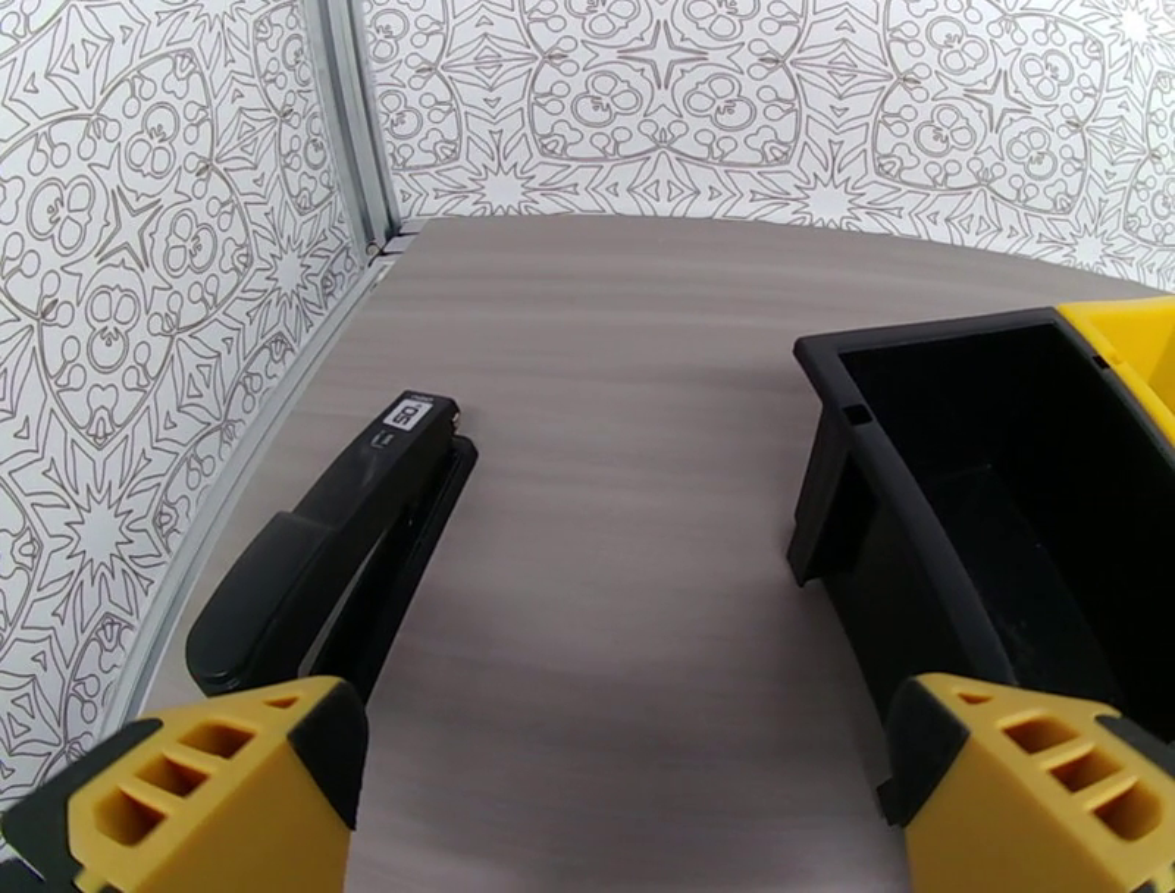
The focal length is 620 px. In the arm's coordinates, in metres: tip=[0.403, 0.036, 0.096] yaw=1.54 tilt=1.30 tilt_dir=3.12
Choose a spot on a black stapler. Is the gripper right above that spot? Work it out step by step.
Black stapler: at (332, 567)
Where the gripper would land: (622, 827)
Offset right in the picture: about -0.082 m
Offset up in the picture: about 0.060 m
Picture right, in the arm's axes = (cos(yaw), sin(yaw)) = (cos(1.54), sin(1.54)) = (0.031, 1.000)
Picture up, in the arm's axes = (-sin(yaw), cos(yaw)) = (-1.000, 0.031)
Move = offset right * picture right + offset up * picture up = -0.082 * (0.031, 1.000) + 0.060 * (-1.000, 0.031) = (-0.063, -0.080) m
Target = tip + move = (0.403, 0.036) + (-0.063, -0.080) = (0.340, -0.044) m
Distance to move = sqrt((-0.063)^2 + (-0.080)^2) = 0.102 m
Lined up (within 0.02 m)? 0.102 >= 0.02, so no
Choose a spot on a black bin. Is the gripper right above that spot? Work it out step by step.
Black bin: at (998, 545)
Where the gripper would land: (622, 827)
Offset right in the picture: about 0.152 m
Offset up in the picture: about 0.089 m
Picture right, in the arm's axes = (cos(yaw), sin(yaw)) = (cos(1.54), sin(1.54)) = (0.031, 1.000)
Picture up, in the arm's axes = (-sin(yaw), cos(yaw)) = (-1.000, 0.031)
Move = offset right * picture right + offset up * picture up = 0.152 * (0.031, 1.000) + 0.089 * (-1.000, 0.031) = (-0.084, 0.155) m
Target = tip + move = (0.403, 0.036) + (-0.084, 0.155) = (0.319, 0.191) m
Distance to move = sqrt((-0.084)^2 + 0.155^2) = 0.176 m
Lined up (within 0.02 m)? 0.176 >= 0.02, so no
